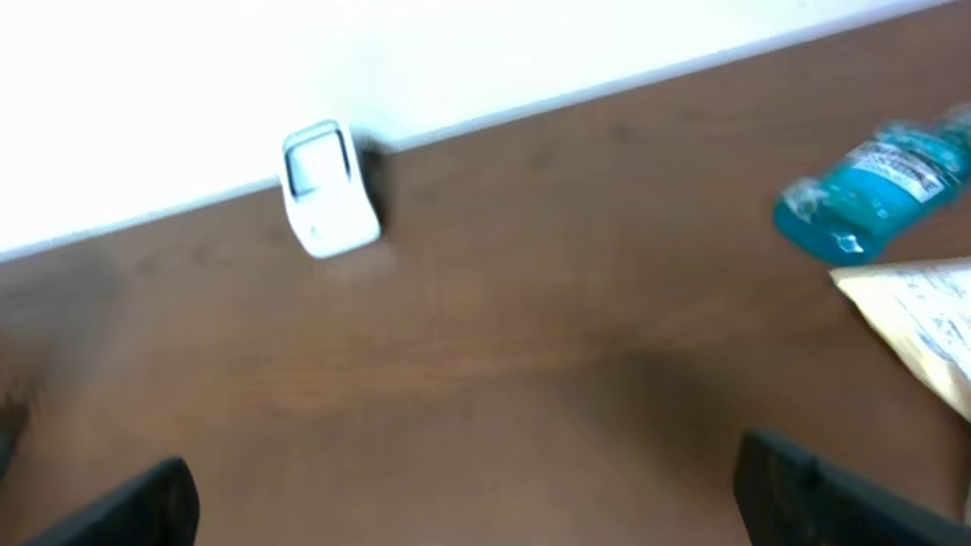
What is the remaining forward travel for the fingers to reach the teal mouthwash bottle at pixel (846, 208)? 323 millimeters.
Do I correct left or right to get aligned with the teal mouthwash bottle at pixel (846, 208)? Right.
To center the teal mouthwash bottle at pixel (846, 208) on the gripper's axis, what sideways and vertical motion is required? Right: 299 millimeters, down: 36 millimeters.
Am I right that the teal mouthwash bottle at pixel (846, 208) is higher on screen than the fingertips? Yes.
